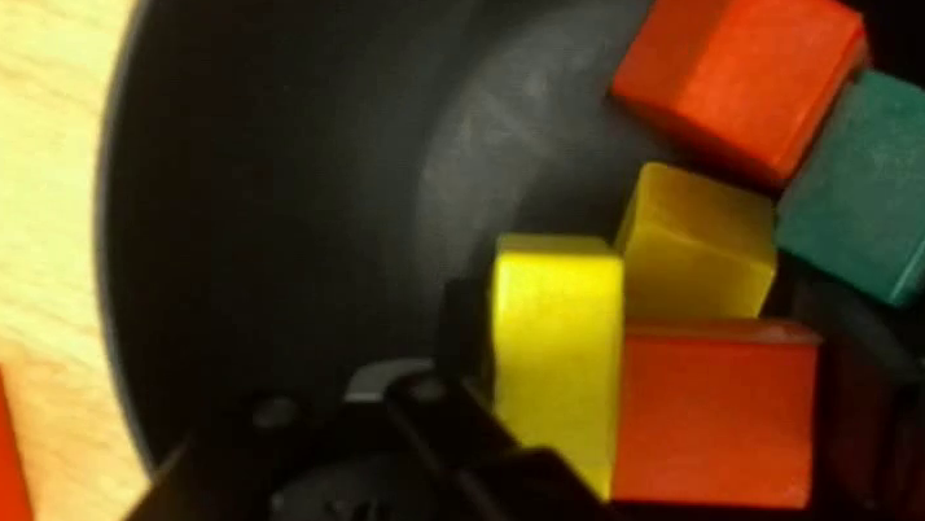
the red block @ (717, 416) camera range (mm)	148
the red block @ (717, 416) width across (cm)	3
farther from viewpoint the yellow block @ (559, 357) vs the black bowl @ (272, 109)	black bowl
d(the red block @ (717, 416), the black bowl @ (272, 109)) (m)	0.09
